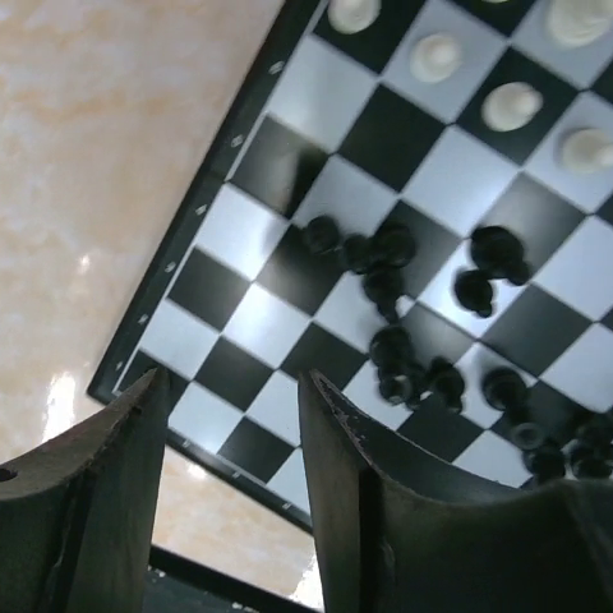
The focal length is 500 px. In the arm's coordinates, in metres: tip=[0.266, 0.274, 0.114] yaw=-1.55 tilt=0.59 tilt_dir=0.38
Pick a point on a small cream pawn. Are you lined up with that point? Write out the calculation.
Small cream pawn: at (588, 152)
Where the gripper would land: (278, 297)
Offset right in the picture ≈ 0.109 m
Offset up in the picture ≈ 0.065 m
Picture right, in the arm's axes = (cos(yaw), sin(yaw)) = (cos(-1.55), sin(-1.55)) = (0.021, -1.000)
Picture up, in the arm's axes = (-sin(yaw), cos(yaw)) = (1.000, 0.021)
Move = offset right * picture right + offset up * picture up = 0.109 * (0.021, -1.000) + 0.065 * (1.000, 0.021) = (0.067, -0.108) m
Target = tip + move = (0.266, 0.274) + (0.067, -0.108) = (0.333, 0.166) m
Length of the move = sqrt(0.067^2 + (-0.108)^2) = 0.127 m
Lined up (within 0.02 m)? 0.127 >= 0.02, so no
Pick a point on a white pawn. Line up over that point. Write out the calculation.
White pawn: at (511, 105)
Where the gripper would land: (278, 297)
Offset right in the picture ≈ 0.083 m
Offset up in the picture ≈ 0.079 m
Picture right, in the arm's axes = (cos(yaw), sin(yaw)) = (cos(-1.55), sin(-1.55)) = (0.021, -1.000)
Picture up, in the arm's axes = (-sin(yaw), cos(yaw)) = (1.000, 0.021)
Move = offset right * picture right + offset up * picture up = 0.083 * (0.021, -1.000) + 0.079 * (1.000, 0.021) = (0.081, -0.081) m
Target = tip + move = (0.266, 0.274) + (0.081, -0.081) = (0.347, 0.193) m
Length of the move = sqrt(0.081^2 + (-0.081)^2) = 0.115 m
Lined up to begin with (within 0.02 m)? 0.115 >= 0.02, so no
